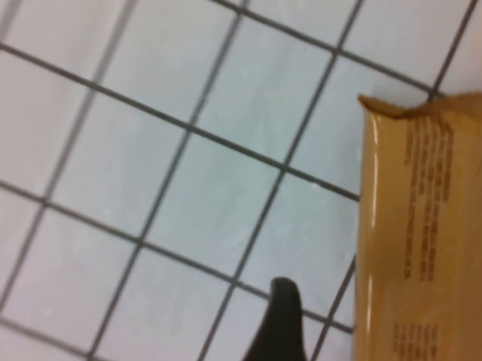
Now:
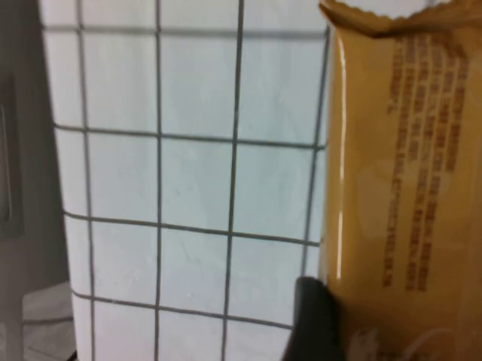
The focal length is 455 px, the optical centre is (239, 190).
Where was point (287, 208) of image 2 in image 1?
[226, 231]
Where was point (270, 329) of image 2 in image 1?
out of view
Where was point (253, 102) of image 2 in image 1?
[230, 89]
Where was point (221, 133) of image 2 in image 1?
[177, 112]
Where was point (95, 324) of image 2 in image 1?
out of view
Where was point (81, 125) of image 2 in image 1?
out of view
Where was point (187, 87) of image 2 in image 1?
[154, 41]
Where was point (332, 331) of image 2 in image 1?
on the gripper
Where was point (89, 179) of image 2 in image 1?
out of view
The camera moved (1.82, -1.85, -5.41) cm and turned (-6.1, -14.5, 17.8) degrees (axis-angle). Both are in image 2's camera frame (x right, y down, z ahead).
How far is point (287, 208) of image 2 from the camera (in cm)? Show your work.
Same point in image 1: (226, 231)
Lens distortion: small
Corrected for the turn = (226, 231) rotated by (6.1, 14.5, -17.8) degrees = (347, 167)
Shift in x = 347 - 287 = 60 px
Pixels from centre = 347 - 239 = 108 px
Depth = (focal length × move right - pixels from centre × move ahead) / shift = (455 × 1.82 - 108 × (-5.41)) / 60 = (828.1 - (-584.28)) / 60 = 1412.38 / 60 = 23.5 cm
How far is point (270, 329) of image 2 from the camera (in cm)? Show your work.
Same point in image 1: out of view, so can't triangulate
Depth by eye ≈ 25.6 cm
